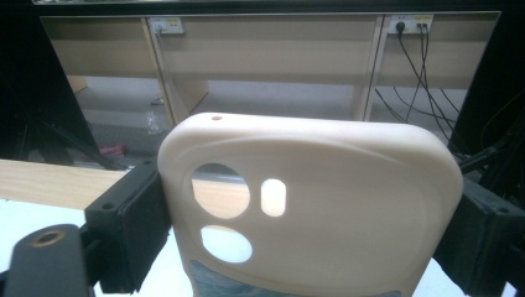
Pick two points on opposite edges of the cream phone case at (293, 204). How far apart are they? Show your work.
Actual size ~ 8.1 cm
Endpoints: (169, 204), (457, 204)
Apparent size = 457 - 169 = 288 px
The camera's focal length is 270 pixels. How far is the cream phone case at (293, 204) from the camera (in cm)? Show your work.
Distance from the camera = focal length * actual size / apparent size = 270 * 8.1 / 288 = 7.6 cm
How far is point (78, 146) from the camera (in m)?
1.330
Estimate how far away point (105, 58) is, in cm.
161.6
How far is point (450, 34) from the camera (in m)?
1.183
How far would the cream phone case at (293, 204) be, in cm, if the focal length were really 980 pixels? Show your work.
Distance from the camera = focal length * actual size / apparent size = 980 * 8.1 / 288 = 27.6 cm
